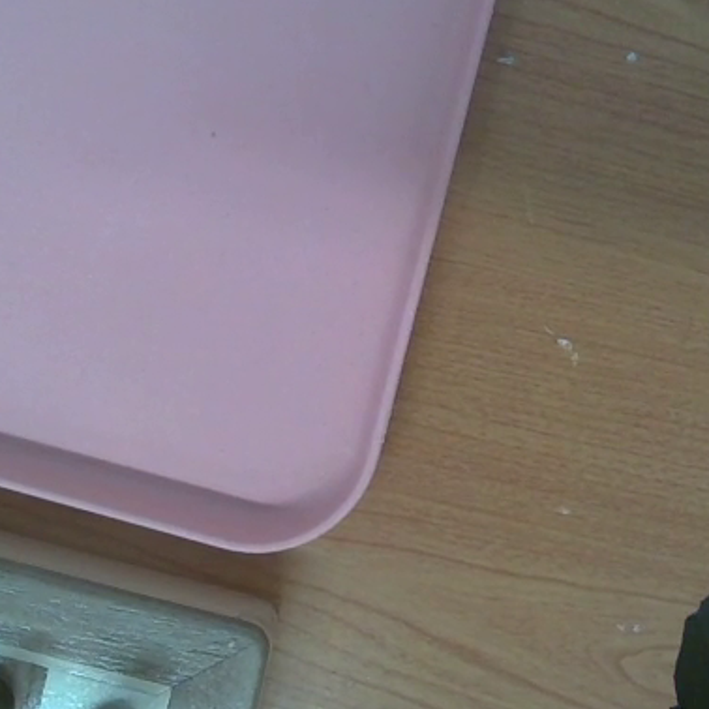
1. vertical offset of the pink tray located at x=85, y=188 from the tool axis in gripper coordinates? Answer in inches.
1.0 in up
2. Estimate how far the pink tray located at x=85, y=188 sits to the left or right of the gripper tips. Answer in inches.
2.9 in left
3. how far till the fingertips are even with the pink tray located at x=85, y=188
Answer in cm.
about 14.4 cm
